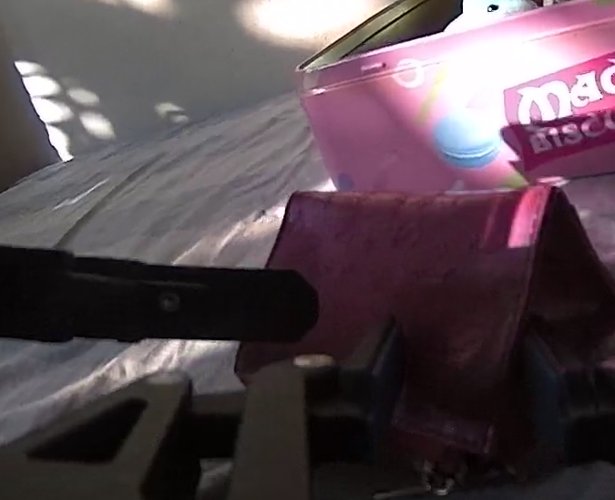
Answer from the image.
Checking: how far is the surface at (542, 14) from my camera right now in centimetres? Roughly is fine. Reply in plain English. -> In camera coordinates, the surface at (542, 14) has a depth of 22cm.
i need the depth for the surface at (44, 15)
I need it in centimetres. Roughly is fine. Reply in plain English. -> The depth of the surface at (44, 15) is 75cm.
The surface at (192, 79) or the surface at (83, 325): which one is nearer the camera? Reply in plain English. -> From the camera's viewpoint, the closer of the surface at (192, 79) and the surface at (83, 325) is the surface at (83, 325).
